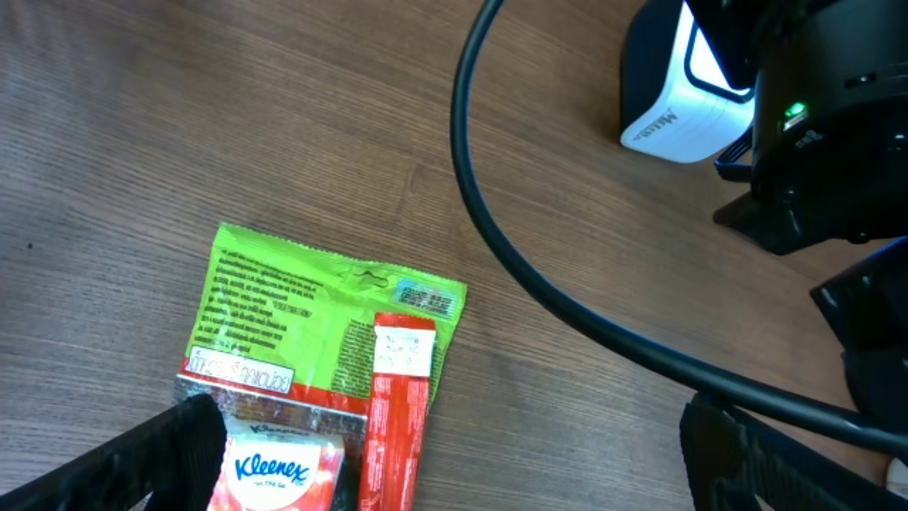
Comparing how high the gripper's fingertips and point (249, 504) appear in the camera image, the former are higher.
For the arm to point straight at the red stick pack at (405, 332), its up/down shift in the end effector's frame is 7 centimetres down.
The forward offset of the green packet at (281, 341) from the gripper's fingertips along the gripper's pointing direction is 12 centimetres.
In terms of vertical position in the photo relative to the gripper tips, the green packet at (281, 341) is further up.
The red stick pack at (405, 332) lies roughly 15 centimetres from the fingertips.
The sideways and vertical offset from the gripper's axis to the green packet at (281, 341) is 9 centimetres to the left and 7 centimetres down.
